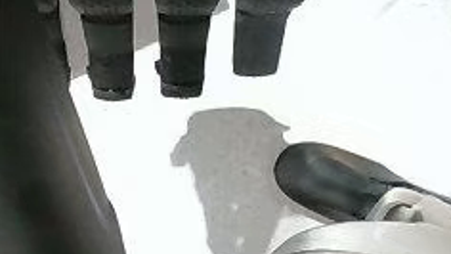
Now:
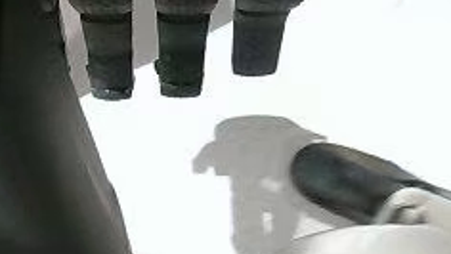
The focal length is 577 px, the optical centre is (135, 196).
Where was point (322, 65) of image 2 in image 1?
[310, 63]
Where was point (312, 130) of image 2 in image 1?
[295, 130]
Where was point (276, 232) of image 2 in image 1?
[257, 229]
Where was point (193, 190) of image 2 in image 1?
[178, 191]
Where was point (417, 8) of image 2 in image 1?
[408, 10]
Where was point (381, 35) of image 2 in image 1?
[371, 35]
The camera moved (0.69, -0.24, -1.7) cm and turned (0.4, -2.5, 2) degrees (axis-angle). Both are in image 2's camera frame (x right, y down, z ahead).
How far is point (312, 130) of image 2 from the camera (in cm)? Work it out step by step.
In image 1: (295, 130)
Lens distortion: small
Corrected for the turn = (295, 130) rotated by (-0.4, 2.5, -2) degrees = (320, 127)
Parallax in x = 320 - 312 = 8 px, too small to triangulate
Depth ≈ 64.3 cm
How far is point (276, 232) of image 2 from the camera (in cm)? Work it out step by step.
In image 1: (257, 229)
Lens distortion: small
Corrected for the turn = (257, 229) rotated by (-0.4, 2.5, -2) degrees = (285, 229)
Parallax in x = 285 - 276 = 9 px, too small to triangulate
Depth ≈ 65.0 cm
